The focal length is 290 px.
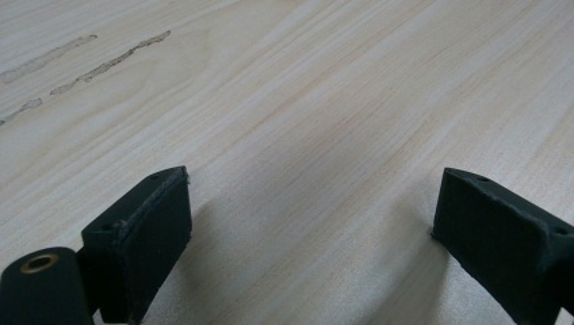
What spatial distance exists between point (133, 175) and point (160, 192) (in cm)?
5.2

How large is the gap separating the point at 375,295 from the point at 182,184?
0.235 feet

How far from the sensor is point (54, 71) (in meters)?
0.142

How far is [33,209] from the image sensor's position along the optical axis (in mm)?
111

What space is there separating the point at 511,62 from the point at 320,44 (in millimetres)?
95

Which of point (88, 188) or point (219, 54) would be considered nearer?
point (88, 188)

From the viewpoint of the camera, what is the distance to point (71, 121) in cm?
12.9

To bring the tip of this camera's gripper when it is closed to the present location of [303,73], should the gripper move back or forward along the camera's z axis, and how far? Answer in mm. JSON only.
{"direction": "forward", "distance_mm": 27}

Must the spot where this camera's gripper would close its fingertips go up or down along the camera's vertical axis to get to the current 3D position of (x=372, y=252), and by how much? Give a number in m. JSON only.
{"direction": "down", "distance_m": 0.024}

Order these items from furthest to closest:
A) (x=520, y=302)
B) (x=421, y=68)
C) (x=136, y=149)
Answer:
(x=421, y=68), (x=136, y=149), (x=520, y=302)

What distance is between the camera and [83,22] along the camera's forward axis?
0.157 meters

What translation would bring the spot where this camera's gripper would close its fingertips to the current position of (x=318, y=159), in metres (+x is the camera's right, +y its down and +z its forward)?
(0.003, -0.009, 0.007)

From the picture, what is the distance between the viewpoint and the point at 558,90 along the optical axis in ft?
0.447

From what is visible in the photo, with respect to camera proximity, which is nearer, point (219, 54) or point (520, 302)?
point (520, 302)

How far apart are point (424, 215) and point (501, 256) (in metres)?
0.038

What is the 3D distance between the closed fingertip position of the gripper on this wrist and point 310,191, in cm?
0.4

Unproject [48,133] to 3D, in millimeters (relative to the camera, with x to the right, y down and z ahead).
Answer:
(-103, -13, 126)

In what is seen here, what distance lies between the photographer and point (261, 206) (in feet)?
0.364

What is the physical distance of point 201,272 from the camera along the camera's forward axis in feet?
0.330

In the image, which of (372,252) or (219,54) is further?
(219,54)

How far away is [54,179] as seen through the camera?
0.116 m

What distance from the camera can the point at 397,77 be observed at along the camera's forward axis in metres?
0.139

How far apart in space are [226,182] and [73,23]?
13.0cm

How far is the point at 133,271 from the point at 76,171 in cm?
8.0

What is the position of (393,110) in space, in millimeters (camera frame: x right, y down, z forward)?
(47, -23, 131)

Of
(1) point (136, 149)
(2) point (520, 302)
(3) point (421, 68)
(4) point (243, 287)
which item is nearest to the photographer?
(2) point (520, 302)

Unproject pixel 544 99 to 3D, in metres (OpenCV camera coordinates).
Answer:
(0.118, -0.029, 0.134)
